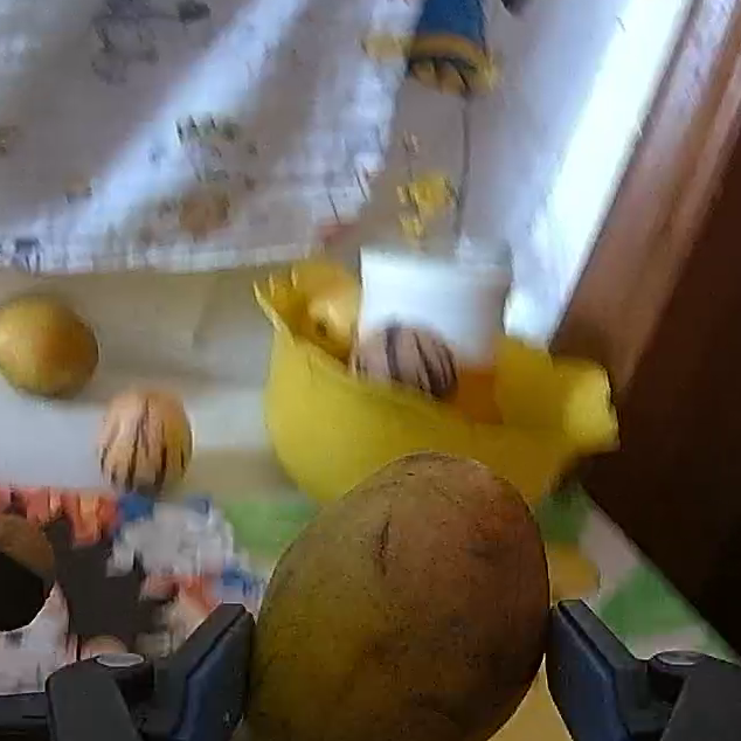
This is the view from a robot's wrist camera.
From what you can see, is the striped yellow melon-like fruit at pixel (147, 426) narrow enough to fit between fingers opened to 2 cm?
=> No.
Which side of the image would the scalloped yellow plastic bowl at pixel (336, 426) move toward on its way to the striped yellow melon-like fruit at pixel (147, 426), the left or the right?
=> Left.
